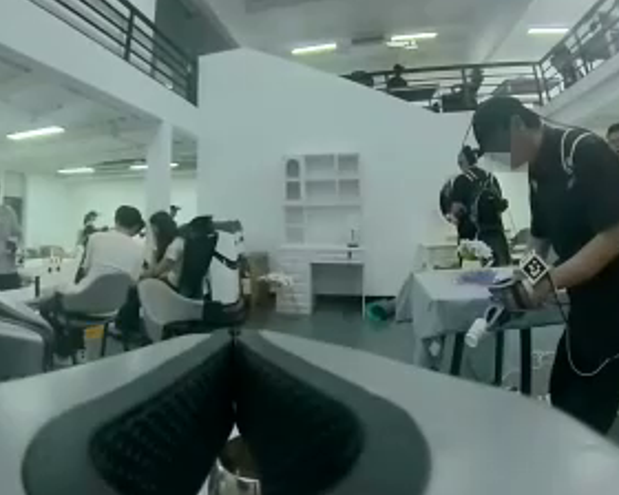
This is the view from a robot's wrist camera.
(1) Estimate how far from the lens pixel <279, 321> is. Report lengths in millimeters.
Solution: About 4007 mm from the camera.
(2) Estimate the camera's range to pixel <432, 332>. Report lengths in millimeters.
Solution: 1624 mm from the camera.
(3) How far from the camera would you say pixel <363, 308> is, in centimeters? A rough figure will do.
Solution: Around 440 cm.
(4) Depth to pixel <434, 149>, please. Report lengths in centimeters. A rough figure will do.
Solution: About 438 cm.
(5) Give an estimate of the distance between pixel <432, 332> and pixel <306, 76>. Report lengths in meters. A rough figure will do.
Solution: Roughly 4.00 m in a straight line.
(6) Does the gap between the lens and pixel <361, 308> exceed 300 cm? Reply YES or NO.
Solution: YES.
